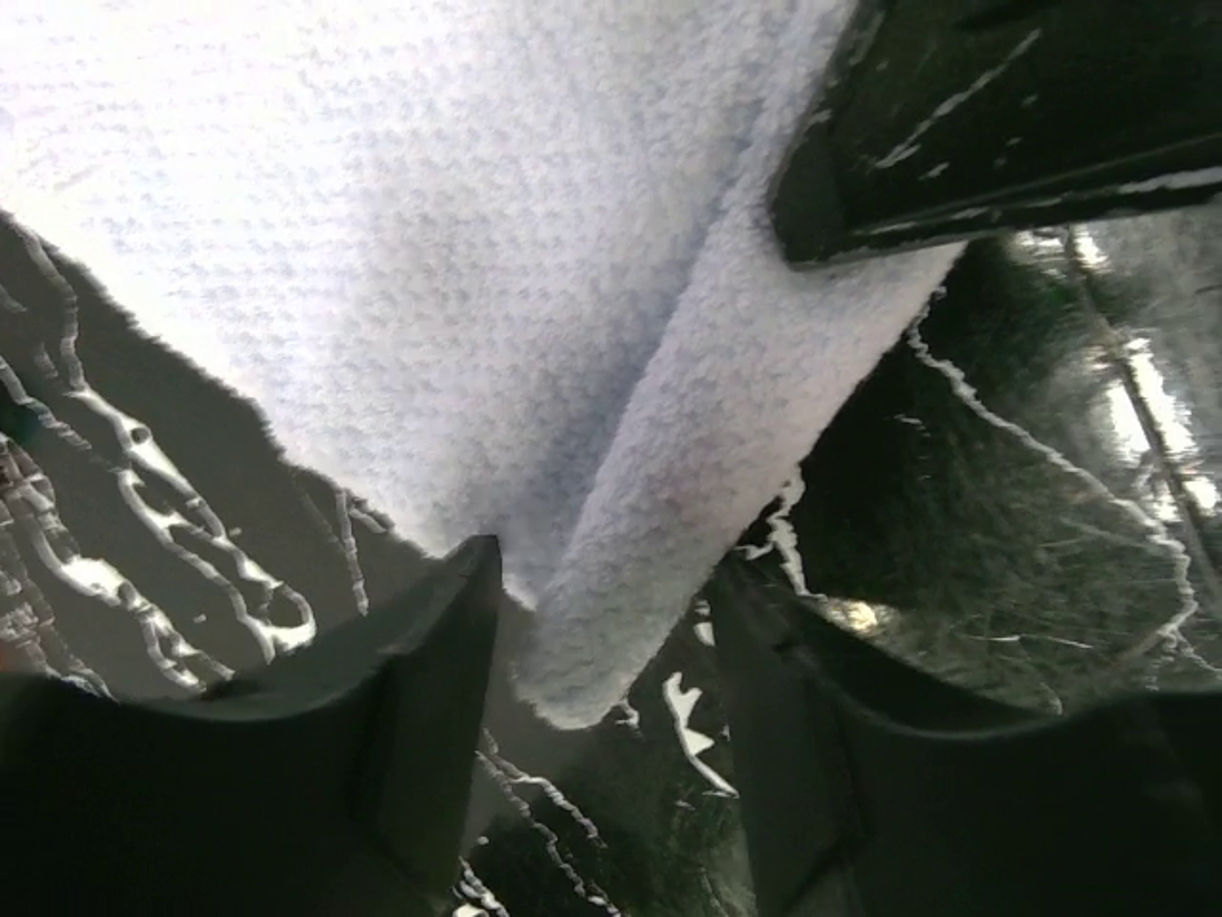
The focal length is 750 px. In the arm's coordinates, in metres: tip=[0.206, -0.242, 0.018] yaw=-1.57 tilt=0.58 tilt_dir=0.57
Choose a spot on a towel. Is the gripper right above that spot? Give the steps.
Towel: at (461, 234)
Going straight down, the gripper lands at: (604, 562)
Error right in the picture ~ -0.024 m
Error up in the picture ~ 0.062 m
Picture right, in the arm's axes = (cos(yaw), sin(yaw)) = (cos(-1.57), sin(-1.57)) = (0.001, -1.000)
Picture up, in the arm's axes = (-sin(yaw), cos(yaw)) = (1.000, 0.001)
Move = error right * picture right + error up * picture up = -0.024 * (0.001, -1.000) + 0.062 * (1.000, 0.001) = (0.062, 0.024) m
Goal = tip + move = (0.206, -0.242) + (0.062, 0.024) = (0.268, -0.218) m
Distance to move = sqrt(0.062**2 + 0.024**2) = 0.066 m
Lined up (within 0.02 m)? 0.066 >= 0.02, so no
